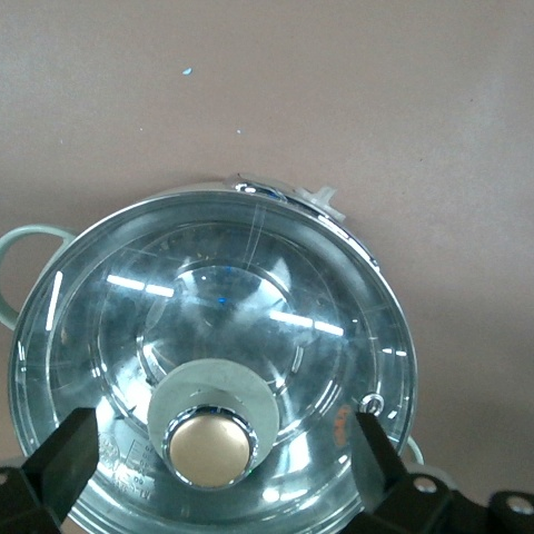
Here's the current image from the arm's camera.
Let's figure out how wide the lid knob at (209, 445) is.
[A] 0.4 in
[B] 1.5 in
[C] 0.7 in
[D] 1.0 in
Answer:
B
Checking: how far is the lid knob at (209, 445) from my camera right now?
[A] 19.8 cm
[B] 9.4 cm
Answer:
A
